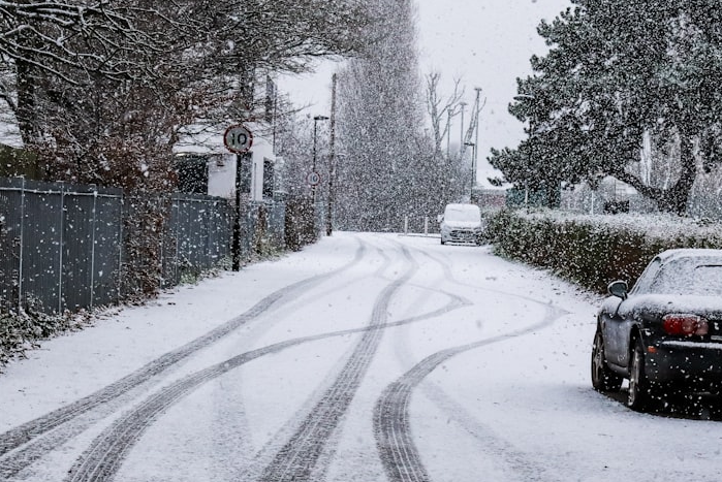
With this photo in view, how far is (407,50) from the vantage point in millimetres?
79293

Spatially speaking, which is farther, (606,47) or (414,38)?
(414,38)

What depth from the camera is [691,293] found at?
994 cm

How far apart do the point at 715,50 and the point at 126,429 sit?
35335 mm

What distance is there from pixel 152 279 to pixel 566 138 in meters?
25.6

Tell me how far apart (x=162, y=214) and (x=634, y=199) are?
43323 mm

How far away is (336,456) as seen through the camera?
7752 mm

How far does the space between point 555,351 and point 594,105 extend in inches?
1153

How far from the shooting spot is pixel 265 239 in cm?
3620

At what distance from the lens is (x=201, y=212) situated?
86.5ft

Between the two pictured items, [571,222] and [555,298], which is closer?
[555,298]

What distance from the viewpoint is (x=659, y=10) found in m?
42.7

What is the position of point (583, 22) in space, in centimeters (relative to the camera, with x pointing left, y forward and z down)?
(-791, 4381, -780)

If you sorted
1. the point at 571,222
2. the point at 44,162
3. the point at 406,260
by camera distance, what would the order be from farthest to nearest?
1. the point at 406,260
2. the point at 571,222
3. the point at 44,162

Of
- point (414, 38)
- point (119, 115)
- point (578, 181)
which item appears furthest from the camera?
point (414, 38)

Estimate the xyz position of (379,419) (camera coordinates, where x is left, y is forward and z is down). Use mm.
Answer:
(-141, 9327, 1354)

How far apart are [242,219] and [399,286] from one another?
7.33m

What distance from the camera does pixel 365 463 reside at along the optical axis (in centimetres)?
753

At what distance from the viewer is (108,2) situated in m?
12.9

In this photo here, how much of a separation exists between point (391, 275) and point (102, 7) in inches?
693

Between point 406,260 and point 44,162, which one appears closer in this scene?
point 44,162

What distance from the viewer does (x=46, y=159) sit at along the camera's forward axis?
18.6 m

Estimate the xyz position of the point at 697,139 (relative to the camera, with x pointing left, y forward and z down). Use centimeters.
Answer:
(-1162, 4224, -350)
